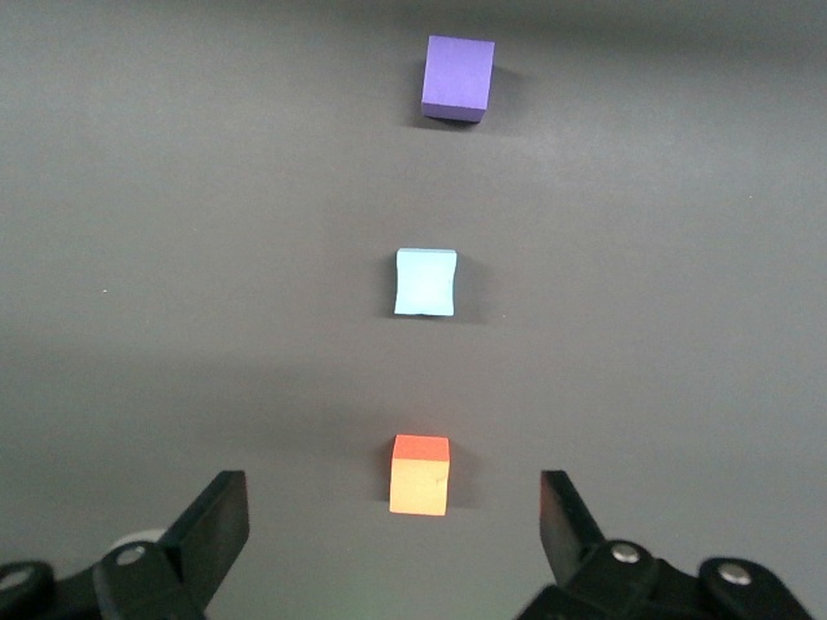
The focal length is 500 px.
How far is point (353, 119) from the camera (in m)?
0.530
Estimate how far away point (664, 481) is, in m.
0.585
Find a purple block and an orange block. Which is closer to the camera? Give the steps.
Purple block: pixel (458, 65), depth ≈ 46.2 cm
Orange block: pixel (420, 465), depth ≈ 53.1 cm
Comparison: 46.2 < 53.1
Closer to the camera: purple block
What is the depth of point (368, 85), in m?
0.524
